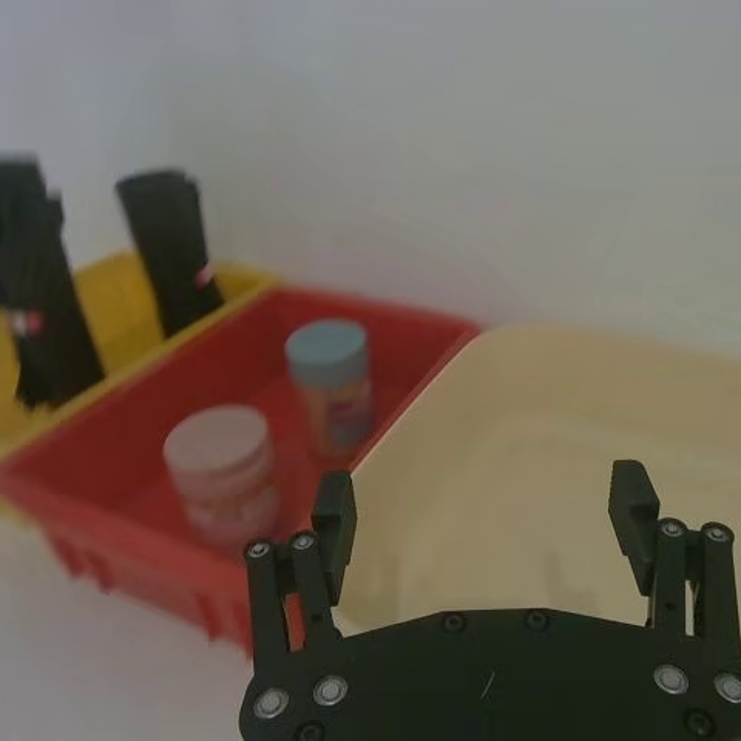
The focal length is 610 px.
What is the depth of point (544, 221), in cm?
38.5
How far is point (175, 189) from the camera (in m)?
0.401
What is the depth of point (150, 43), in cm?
44.8
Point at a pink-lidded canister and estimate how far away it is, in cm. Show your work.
Location: (219, 451)
Edge pixels: (179, 494), (272, 461)
Span in pixels = √((272 − 179)² + (494 − 461)²) = 99 px
True span ≈ 4.6 cm
Distance from the camera = focal length × true span ÷ span in pixels = 610 × 4.6 ÷ 99 = 28.3 cm
